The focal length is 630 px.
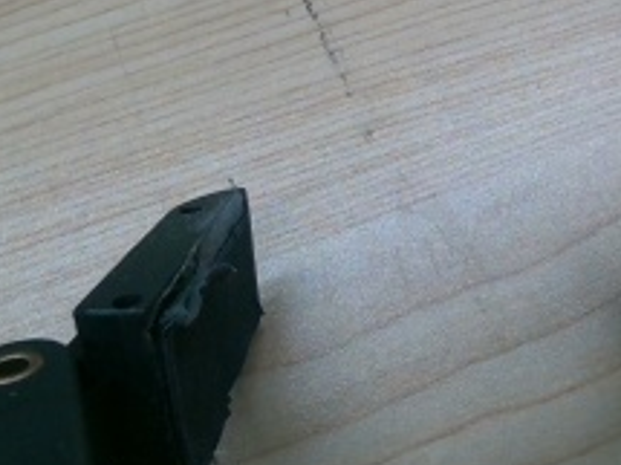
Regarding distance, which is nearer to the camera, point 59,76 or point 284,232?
point 284,232

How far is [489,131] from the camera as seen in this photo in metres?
0.128

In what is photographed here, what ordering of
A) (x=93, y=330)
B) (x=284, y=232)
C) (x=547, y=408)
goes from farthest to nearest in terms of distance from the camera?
1. (x=284, y=232)
2. (x=547, y=408)
3. (x=93, y=330)

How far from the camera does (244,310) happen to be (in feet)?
0.310

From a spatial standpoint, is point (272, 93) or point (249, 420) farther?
point (272, 93)

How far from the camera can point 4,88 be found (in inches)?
5.84

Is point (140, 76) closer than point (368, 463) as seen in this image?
No

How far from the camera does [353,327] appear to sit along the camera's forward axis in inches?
4.42

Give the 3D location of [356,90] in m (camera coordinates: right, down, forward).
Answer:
(0.010, -0.031, 0.136)

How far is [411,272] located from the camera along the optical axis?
0.379 ft

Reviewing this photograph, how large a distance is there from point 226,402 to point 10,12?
11.8 cm

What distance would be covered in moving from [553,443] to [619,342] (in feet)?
0.073

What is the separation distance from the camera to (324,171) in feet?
0.420

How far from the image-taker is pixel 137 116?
140 mm

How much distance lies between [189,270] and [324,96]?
0.069 m

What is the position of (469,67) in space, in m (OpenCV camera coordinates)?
(0.035, -0.036, 0.136)

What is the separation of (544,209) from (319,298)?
4.7cm

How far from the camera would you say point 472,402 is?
0.103m

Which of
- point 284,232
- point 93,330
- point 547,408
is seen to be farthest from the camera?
point 284,232

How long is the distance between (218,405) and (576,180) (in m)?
0.081

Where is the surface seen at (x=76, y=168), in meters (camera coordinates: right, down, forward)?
(-0.046, -0.013, 0.136)

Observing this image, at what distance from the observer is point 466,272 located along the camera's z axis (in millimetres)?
114

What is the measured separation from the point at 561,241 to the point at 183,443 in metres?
0.077
